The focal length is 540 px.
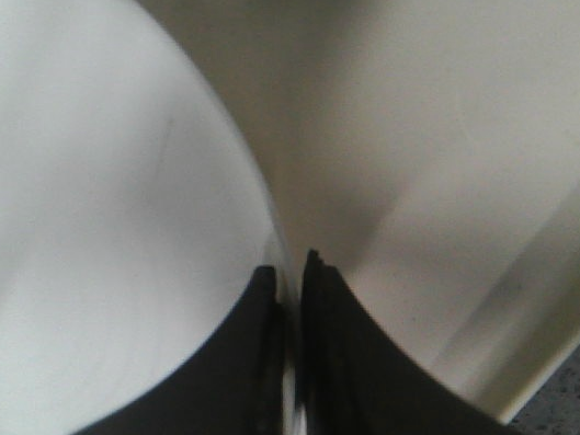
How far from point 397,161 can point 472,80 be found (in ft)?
0.084

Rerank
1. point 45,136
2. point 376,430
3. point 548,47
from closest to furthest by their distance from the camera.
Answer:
point 376,430, point 548,47, point 45,136

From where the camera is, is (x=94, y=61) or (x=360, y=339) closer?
(x=360, y=339)

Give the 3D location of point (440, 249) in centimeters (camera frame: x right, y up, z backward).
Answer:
(3.8, -0.8, -13.7)

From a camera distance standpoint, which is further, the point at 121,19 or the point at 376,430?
the point at 121,19

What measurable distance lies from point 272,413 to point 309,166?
72 millimetres

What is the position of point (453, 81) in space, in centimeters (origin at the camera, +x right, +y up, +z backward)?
(3.9, 3.2, -12.5)

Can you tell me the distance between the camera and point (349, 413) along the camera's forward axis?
74 mm

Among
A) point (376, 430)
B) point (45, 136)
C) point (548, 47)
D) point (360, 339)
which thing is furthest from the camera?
point (45, 136)

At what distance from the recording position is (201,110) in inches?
5.22

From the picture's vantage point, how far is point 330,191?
136 millimetres

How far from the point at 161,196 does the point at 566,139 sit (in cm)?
10.1

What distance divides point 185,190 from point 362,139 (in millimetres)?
47

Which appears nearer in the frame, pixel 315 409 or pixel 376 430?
pixel 376 430

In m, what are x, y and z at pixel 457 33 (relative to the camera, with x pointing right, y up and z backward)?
(0.039, 0.042, -0.122)

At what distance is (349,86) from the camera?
0.420 feet

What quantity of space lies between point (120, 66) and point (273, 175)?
47mm

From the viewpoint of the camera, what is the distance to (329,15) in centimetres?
12.3

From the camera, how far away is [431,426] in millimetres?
64

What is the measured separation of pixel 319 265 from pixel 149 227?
49 millimetres

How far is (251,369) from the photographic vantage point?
3.03 inches

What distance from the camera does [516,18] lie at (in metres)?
0.119

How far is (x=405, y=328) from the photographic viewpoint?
0.474 feet
